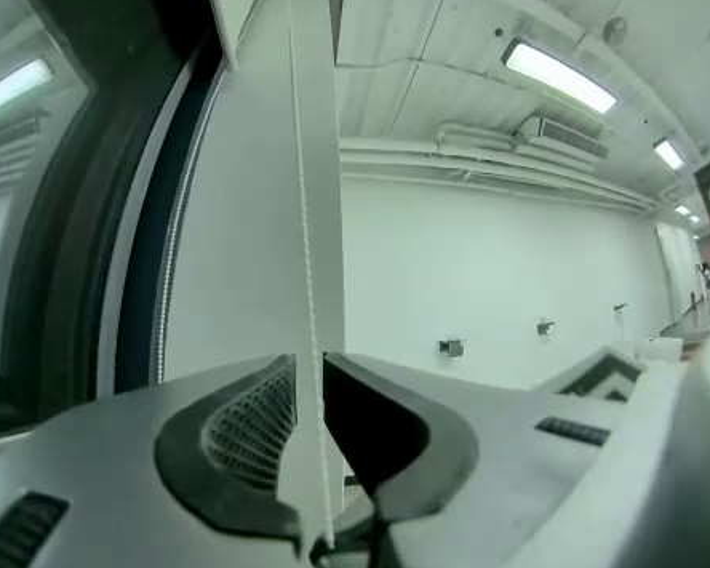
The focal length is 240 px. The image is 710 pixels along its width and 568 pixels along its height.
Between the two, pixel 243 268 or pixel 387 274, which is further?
pixel 387 274

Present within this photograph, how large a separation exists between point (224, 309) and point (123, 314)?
0.13 m

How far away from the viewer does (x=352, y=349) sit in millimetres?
1831

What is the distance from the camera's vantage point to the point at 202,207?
29.5 cm

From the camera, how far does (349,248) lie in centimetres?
198.6

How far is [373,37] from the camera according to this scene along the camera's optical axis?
3.579 ft

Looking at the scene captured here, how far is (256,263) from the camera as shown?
30.2cm

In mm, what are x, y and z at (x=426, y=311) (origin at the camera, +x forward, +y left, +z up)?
(2000, -581, -228)

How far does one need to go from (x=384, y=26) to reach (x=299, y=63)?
1.36 meters

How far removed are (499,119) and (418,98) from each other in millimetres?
908

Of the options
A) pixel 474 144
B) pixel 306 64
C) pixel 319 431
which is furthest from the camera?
pixel 474 144

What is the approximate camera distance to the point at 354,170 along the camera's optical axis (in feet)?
6.71

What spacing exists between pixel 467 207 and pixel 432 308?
3.649 ft

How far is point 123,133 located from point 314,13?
643 millimetres

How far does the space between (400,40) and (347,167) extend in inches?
44.81

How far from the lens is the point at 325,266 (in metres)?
0.32

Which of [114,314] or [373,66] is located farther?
[373,66]

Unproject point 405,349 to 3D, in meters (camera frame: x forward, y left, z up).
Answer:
(1.905, -0.393, -0.512)

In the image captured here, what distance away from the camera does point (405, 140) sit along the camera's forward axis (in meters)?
1.73

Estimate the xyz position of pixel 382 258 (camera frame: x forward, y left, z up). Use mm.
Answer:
(2022, -236, 210)

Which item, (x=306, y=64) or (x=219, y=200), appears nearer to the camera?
(x=219, y=200)

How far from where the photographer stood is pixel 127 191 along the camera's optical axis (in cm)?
19.5

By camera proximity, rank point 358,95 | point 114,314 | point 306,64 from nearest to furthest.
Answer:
point 114,314, point 306,64, point 358,95
